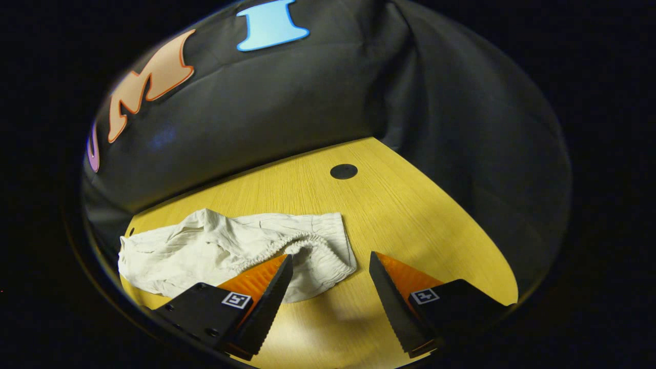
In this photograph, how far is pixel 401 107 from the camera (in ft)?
1.204

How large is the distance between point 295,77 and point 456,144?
47.9cm

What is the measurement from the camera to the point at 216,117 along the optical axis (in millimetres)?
258

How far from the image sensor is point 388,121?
0.395 metres

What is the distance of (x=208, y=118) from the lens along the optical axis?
0.823ft

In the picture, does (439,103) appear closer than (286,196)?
No

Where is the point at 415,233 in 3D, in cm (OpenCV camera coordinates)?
(10.7, 6.2, 17.5)

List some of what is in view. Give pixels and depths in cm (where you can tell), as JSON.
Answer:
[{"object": "table", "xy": [410, 216], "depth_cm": 19.9}, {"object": "trousers", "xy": [215, 250]}]

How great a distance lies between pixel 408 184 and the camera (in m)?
0.249

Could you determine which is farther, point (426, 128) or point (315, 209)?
point (426, 128)

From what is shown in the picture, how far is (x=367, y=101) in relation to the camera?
0.339m

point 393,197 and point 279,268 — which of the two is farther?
point 393,197

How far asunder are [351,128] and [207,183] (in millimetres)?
429

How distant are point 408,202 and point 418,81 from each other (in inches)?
16.20

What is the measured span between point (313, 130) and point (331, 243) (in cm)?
28.5

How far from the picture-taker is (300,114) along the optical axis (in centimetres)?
31.8

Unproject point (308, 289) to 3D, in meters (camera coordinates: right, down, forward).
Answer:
(-0.020, 0.117, 0.139)

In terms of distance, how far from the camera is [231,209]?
272 millimetres
